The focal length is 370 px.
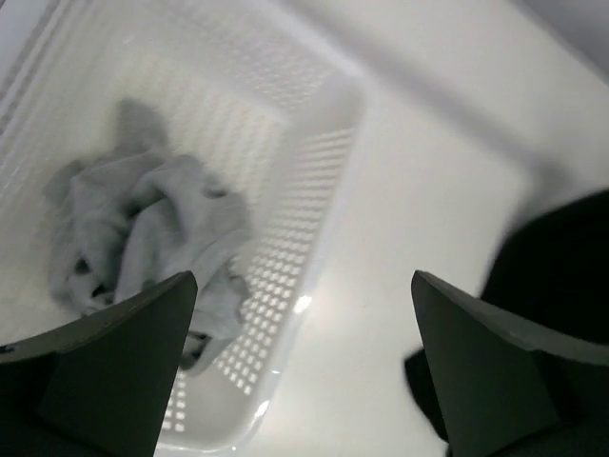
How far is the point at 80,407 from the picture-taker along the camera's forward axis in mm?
75

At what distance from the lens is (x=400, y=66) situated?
1.646 ft

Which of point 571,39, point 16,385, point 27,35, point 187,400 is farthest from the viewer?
point 571,39

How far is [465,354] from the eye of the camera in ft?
0.328

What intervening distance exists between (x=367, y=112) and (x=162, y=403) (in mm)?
295

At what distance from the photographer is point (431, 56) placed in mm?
525

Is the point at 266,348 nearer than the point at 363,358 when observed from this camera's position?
Yes

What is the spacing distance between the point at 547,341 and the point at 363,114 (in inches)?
11.56

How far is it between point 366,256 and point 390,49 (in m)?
0.280

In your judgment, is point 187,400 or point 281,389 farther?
point 281,389

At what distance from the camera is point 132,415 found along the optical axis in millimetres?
97

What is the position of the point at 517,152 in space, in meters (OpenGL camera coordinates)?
(0.334, 0.130, -0.587)

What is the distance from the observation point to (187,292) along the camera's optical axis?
0.141m

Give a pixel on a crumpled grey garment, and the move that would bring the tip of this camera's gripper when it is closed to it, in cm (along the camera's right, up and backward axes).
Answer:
(144, 229), offset (-11.5, 2.0, -11.7)

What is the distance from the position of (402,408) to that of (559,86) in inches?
23.47

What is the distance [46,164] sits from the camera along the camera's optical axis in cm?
32.8

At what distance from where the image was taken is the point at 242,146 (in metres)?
0.406

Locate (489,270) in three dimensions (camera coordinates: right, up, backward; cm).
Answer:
(27.1, -5.4, -55.1)
